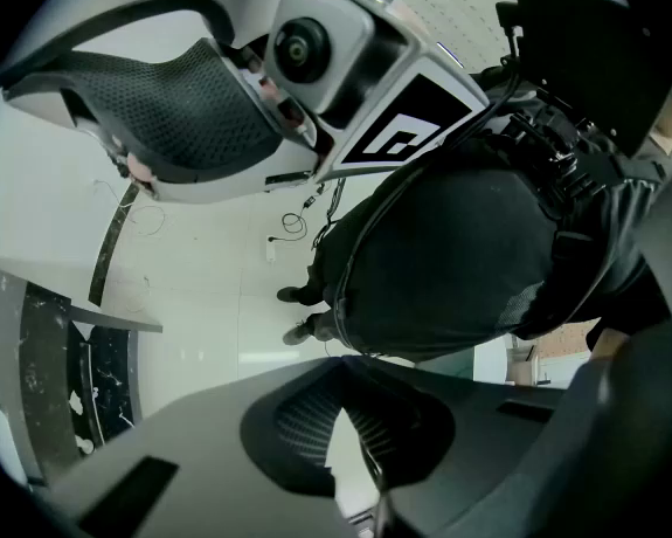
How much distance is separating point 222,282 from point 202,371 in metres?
0.650

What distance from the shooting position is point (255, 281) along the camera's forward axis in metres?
1.310

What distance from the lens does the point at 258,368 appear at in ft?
3.687

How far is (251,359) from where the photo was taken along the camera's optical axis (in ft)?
3.686

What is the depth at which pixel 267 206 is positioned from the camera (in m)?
1.555

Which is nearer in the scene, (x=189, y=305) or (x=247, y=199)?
(x=189, y=305)

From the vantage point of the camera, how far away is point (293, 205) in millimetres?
1687

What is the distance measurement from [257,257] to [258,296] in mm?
316

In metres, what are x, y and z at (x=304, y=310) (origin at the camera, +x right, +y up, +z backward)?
(-0.258, -0.339, -1.412)

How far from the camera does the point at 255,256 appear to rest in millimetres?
1369

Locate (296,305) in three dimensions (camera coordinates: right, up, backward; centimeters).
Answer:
(-32.1, -29.8, -139.4)

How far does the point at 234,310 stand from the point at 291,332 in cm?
45.8

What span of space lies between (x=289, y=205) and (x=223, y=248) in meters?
0.744

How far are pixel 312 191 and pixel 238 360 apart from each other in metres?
1.739

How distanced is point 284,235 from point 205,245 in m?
0.667

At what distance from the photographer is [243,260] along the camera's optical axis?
4.324ft

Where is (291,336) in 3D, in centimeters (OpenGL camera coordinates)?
(-34.4, -51.9, -129.9)

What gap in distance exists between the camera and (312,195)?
182.0 centimetres

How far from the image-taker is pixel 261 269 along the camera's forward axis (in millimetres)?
1359
